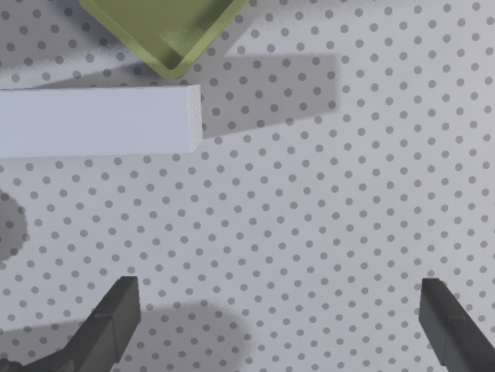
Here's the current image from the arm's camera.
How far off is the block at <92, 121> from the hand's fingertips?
About 15.5 cm
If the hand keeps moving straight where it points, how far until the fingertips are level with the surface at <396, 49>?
About 17.5 cm
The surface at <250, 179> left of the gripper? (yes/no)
Yes
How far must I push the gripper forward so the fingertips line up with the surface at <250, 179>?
About 16.3 cm
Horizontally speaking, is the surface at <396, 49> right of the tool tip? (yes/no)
Yes
